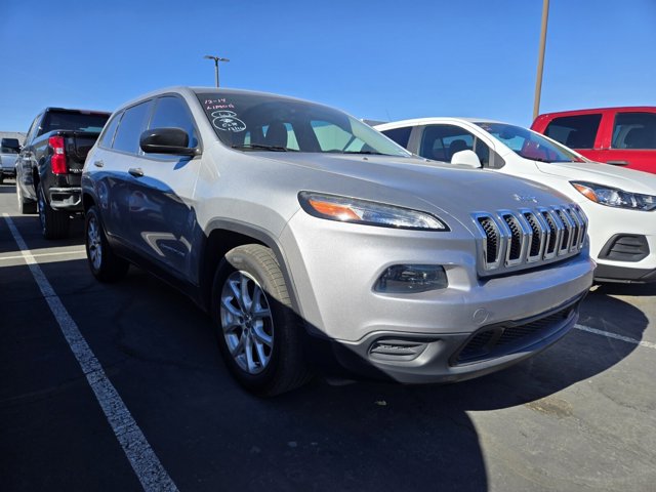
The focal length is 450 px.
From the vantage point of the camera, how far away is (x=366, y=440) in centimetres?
205

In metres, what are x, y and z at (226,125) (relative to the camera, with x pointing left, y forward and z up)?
(0.64, 2.78, 0.75)

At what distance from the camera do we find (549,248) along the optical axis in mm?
2166

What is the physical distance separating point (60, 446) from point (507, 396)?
87.6 inches

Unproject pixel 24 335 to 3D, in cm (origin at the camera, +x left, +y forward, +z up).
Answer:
(212, 311, -62)

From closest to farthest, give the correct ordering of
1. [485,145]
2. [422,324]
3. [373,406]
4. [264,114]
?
1. [422,324]
2. [373,406]
3. [264,114]
4. [485,145]

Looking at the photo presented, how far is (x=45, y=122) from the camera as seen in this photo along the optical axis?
24.2 feet

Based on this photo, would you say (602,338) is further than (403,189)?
Yes

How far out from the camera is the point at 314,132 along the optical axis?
3129 mm

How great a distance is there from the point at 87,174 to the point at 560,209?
4242 millimetres

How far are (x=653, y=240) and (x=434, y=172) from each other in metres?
2.65

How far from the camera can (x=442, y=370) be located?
1.83m

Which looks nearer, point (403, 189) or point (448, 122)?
point (403, 189)

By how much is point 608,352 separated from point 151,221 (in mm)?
3296

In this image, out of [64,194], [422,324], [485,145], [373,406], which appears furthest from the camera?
[64,194]

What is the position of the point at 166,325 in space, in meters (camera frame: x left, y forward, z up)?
(1.22, 3.38, -0.60)

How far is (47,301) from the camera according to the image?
3.84m

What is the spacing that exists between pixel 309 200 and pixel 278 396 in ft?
3.55

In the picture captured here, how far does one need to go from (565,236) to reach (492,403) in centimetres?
96

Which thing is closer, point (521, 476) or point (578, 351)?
point (521, 476)

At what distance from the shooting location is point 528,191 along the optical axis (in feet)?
7.73

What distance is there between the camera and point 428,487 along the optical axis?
5.78ft

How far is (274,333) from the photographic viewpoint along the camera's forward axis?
81.7 inches
